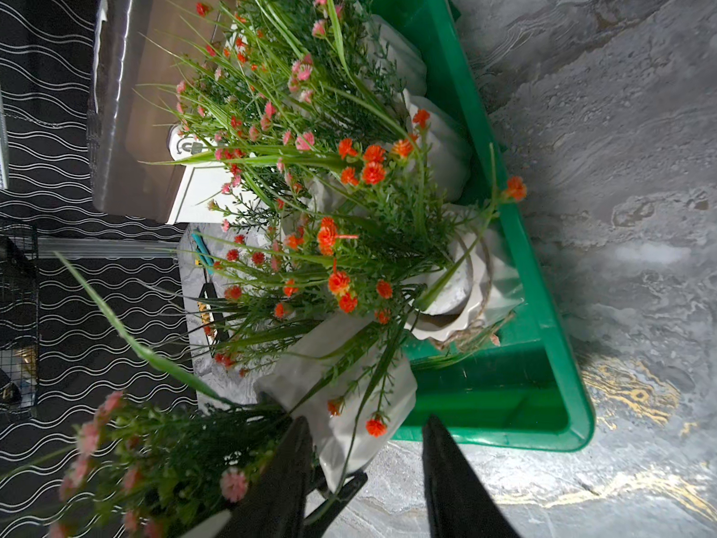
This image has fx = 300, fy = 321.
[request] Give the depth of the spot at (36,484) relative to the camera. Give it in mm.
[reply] 646 millimetres from the camera.
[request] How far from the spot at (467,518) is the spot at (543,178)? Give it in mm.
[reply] They're about 230 millimetres apart.
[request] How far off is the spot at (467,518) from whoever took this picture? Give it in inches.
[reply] 2.3 inches.
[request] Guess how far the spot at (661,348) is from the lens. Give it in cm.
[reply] 17.9 centimetres.
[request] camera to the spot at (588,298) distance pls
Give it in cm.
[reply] Somewhere near 20.4 centimetres.
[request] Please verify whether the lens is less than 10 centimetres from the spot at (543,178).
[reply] no
